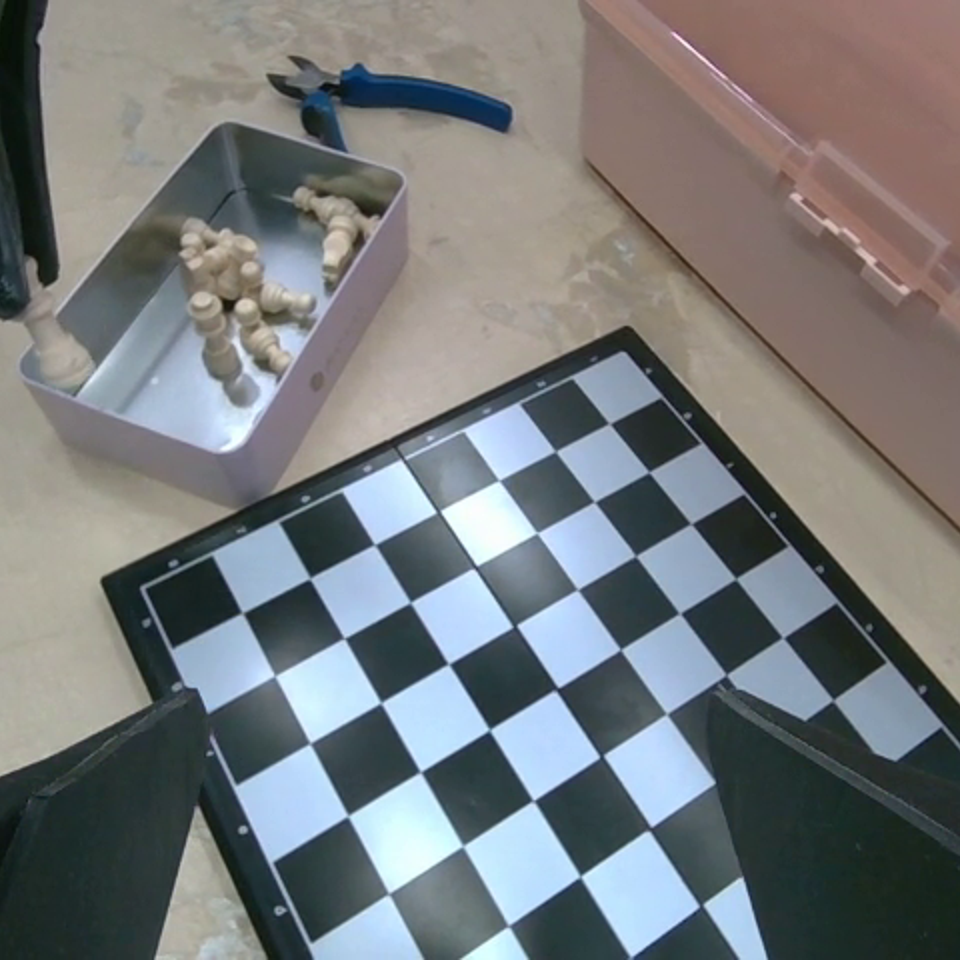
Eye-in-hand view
If you faced the camera, which of your ears, left or right, would be nearer to the metal tin at (159, 439)?
a. left b. right
Answer:
b
If this image were projected onto a see-through screen, is the metal tin at (159, 439) on the right or left for viewers behind the screen?
a. left b. right
Answer:
b
